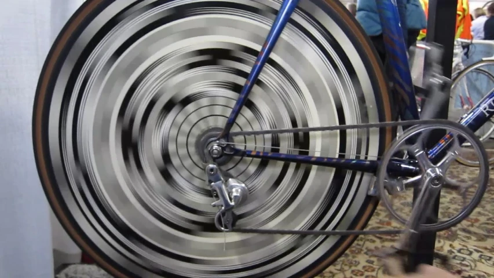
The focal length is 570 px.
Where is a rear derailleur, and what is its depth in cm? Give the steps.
Pixel: (225, 196)
Edge pixels: (215, 164), (231, 230)
Span in pixels = sqrt((231 - 215)^2 + (230 - 164)^2) = 68 px
Real span ≈ 12.8 cm
Distance = focal length * real span / span in pixels = 570 * 12.8 / 68 = 107.3 cm
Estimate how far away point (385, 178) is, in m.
1.094
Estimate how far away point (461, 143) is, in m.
1.122
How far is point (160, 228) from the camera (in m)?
1.118
